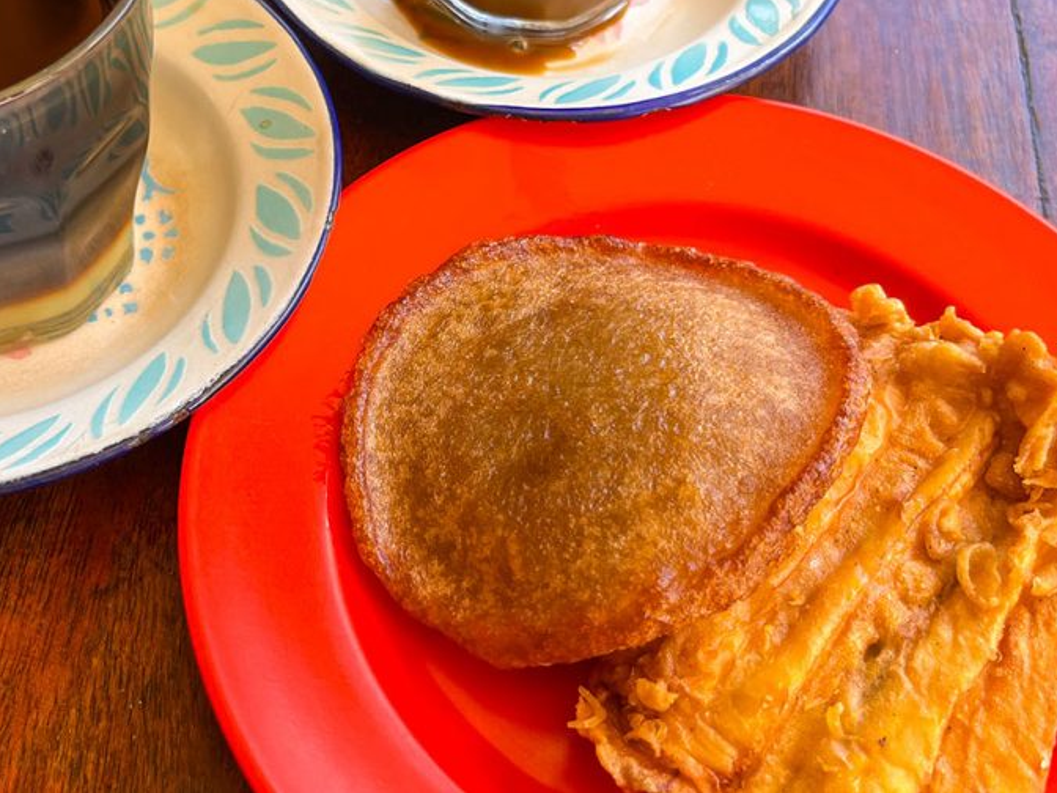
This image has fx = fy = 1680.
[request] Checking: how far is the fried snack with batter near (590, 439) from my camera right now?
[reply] roughly 10.9 in
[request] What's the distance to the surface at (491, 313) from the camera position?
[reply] roughly 12.0 in
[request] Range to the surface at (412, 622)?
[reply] roughly 10.9 in
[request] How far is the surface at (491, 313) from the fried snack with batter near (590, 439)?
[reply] roughly 1.5 in
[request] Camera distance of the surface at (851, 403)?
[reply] roughly 11.0 in
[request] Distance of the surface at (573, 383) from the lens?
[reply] roughly 11.2 in
